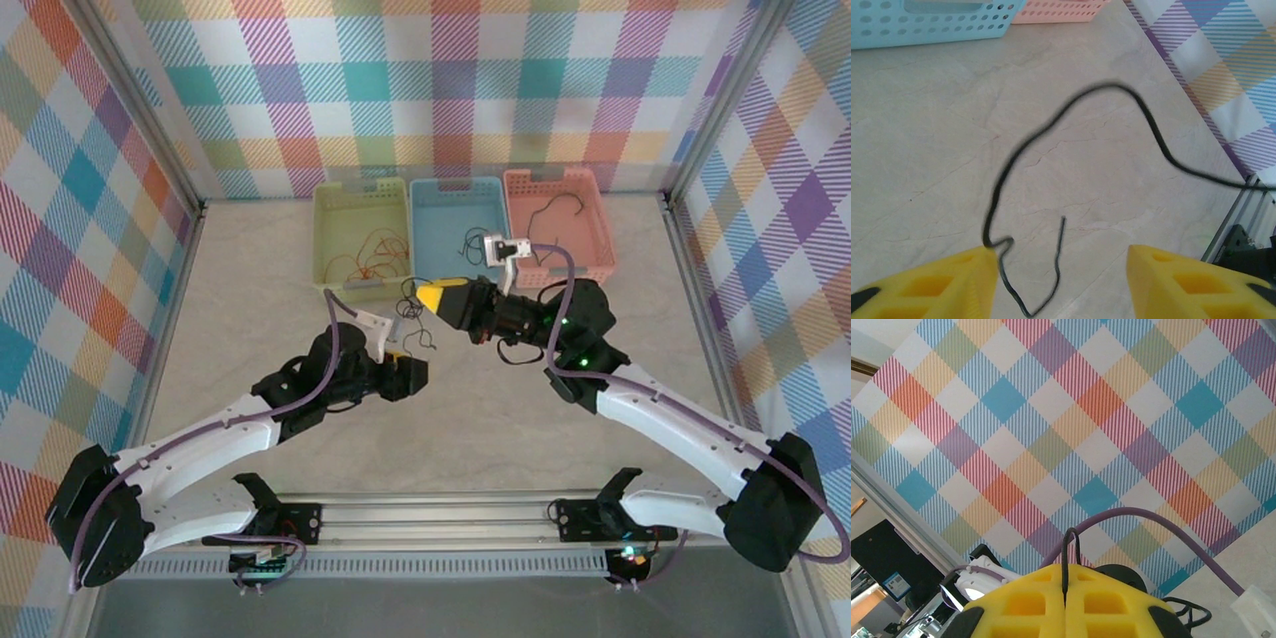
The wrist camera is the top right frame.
How far must the end effector move forward until its tips are level with the blue basket @ (930,26)?
[A] 12.2 centimeters
[B] 40.9 centimeters
[C] 75.1 centimeters
[D] 22.3 centimeters
Answer: D
left or right for the blue basket @ (930,26)
[A] left
[B] right
Answer: A
Measure how far the blue basket @ (930,26) sits above or below the gripper's centerline in the wrist view.
[A] 8.0 centimeters up
[B] 8.0 centimeters down
Answer: A
